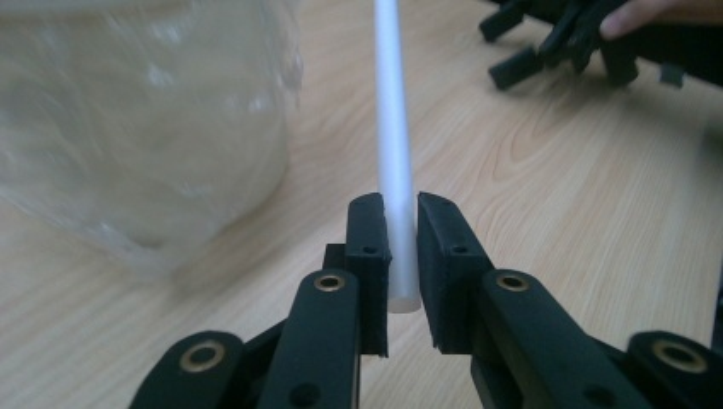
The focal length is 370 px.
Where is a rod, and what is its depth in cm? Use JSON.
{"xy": [394, 128], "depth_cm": 13.4}
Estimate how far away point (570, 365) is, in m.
0.05
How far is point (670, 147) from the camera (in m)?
0.31
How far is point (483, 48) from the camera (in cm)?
39.0
